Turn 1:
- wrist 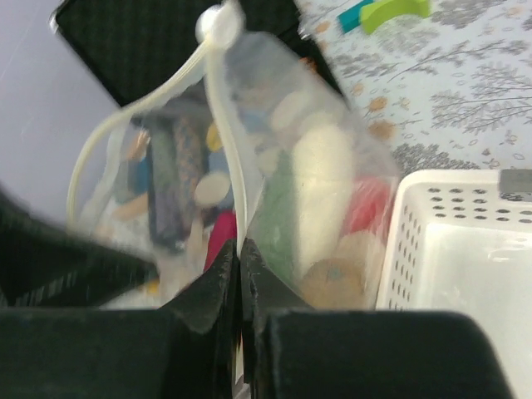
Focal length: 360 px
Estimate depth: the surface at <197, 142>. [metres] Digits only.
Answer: 0.502
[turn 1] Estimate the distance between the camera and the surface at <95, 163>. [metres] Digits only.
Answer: 0.665
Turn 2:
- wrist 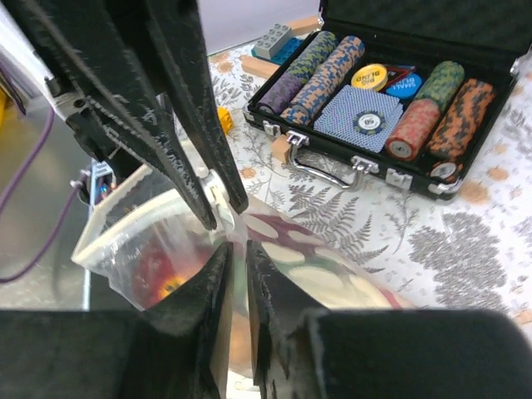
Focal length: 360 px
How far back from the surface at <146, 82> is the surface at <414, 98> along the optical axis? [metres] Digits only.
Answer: 0.347
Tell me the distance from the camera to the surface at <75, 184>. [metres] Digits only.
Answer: 0.550
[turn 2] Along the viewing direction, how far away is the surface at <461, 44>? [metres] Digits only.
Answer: 0.502
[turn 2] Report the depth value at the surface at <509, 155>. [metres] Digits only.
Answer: 0.446
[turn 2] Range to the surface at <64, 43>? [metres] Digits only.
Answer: 0.111
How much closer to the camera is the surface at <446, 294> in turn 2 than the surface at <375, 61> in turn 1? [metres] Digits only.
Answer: 0.074
